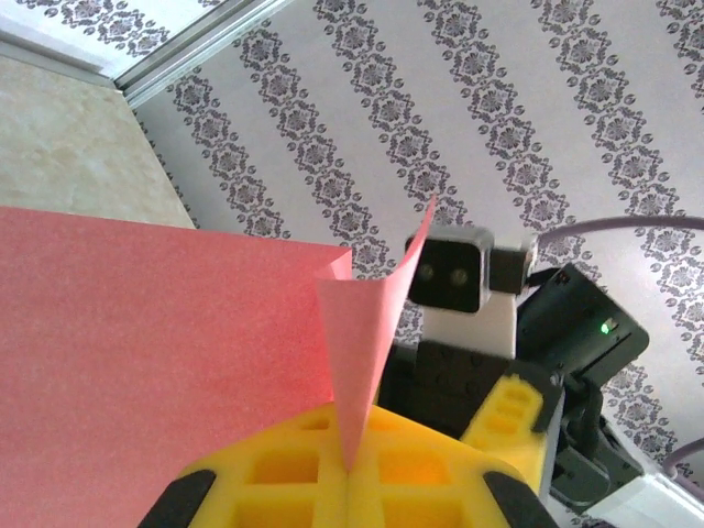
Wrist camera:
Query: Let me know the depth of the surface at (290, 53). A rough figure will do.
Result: 66 centimetres
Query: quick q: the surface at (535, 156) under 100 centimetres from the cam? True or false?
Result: True
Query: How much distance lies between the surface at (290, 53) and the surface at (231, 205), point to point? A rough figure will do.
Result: 26 centimetres
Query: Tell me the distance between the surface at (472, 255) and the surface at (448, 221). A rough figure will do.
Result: 48 centimetres
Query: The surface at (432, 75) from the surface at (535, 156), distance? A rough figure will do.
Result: 19 centimetres
